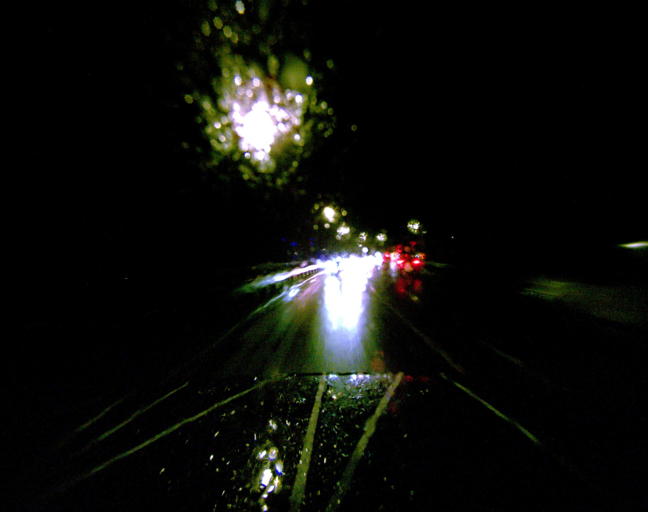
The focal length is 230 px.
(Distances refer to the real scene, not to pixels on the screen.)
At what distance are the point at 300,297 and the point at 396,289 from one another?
451cm

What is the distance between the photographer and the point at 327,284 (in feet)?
44.2

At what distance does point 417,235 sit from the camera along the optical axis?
68.4 meters

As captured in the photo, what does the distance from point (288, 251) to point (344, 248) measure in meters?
18.9

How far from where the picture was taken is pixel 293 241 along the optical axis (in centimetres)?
3743

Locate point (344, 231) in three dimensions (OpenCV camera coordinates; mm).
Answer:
(5131, -7339, 61869)

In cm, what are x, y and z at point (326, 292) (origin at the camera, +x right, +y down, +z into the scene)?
(4, 151, 1002)

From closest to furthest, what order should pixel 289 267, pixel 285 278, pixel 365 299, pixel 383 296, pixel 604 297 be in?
pixel 604 297
pixel 365 299
pixel 383 296
pixel 285 278
pixel 289 267

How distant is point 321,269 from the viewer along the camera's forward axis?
83.4ft

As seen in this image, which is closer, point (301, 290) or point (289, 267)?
point (301, 290)

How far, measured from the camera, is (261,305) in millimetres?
7659

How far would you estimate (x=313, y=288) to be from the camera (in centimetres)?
1209

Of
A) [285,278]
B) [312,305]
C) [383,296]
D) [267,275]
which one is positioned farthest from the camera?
[267,275]

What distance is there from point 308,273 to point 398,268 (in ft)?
23.5

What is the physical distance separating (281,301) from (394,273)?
1235cm

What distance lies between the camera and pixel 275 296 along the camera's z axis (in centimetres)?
922

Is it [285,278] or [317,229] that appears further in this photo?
[317,229]

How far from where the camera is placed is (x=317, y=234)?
123ft

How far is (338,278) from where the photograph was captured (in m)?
16.2

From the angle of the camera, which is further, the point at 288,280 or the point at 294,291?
the point at 288,280

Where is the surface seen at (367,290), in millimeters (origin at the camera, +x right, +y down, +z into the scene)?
(1923, 1455, 10443)

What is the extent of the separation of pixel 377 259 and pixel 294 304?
61.4 m

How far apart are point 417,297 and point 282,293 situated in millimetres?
5486
